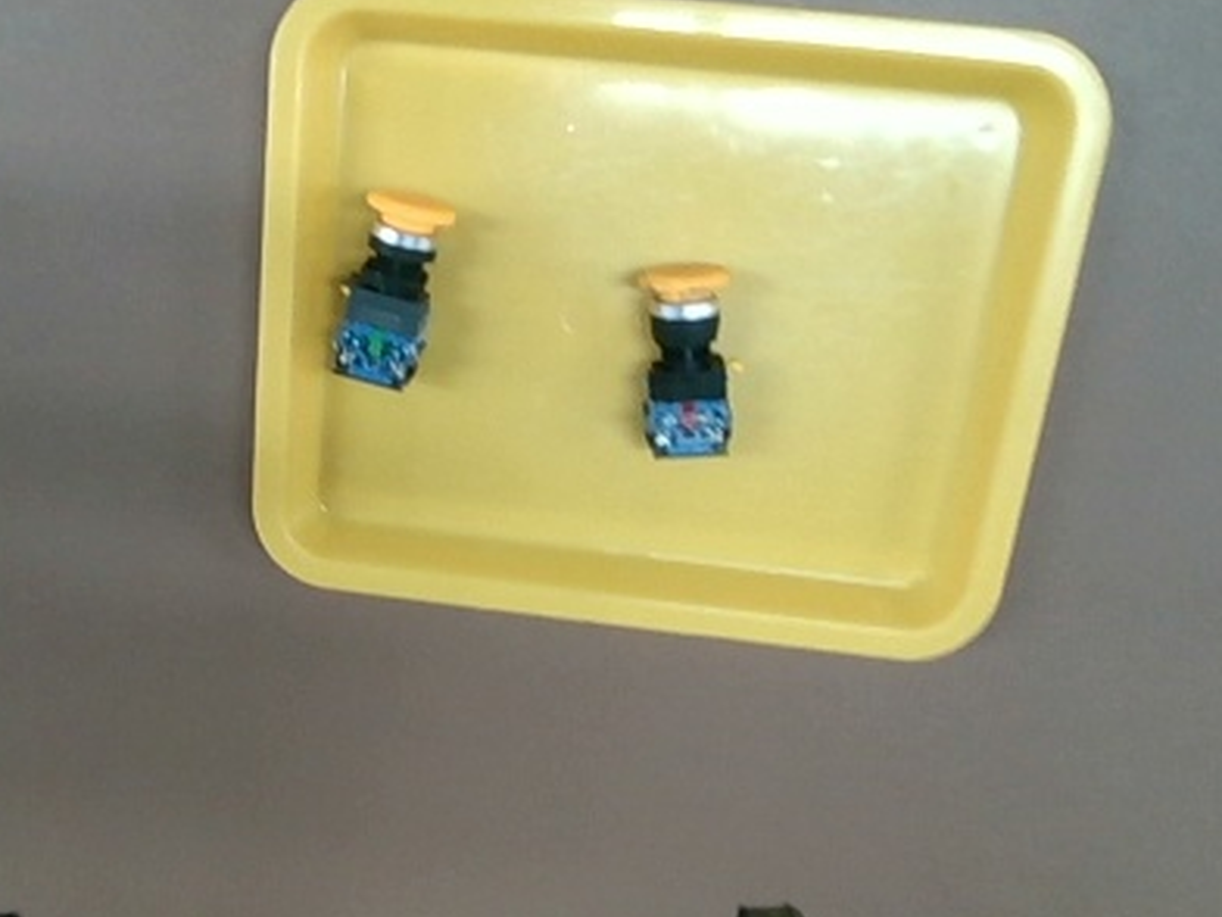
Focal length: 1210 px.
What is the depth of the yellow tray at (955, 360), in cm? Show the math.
Physical size ~ 34.0 cm
Opposite edges: (261, 279), (1058, 355)
Size in the image = sqrt((1058 - 261)**2 + (355 - 279)**2) = 801 px
Depth = focal length * physical size / size in the image = 1210 * 34.0 / 801 = 51.4 cm
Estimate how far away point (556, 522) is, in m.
0.569
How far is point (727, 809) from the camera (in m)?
0.600
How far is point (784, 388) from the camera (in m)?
0.537
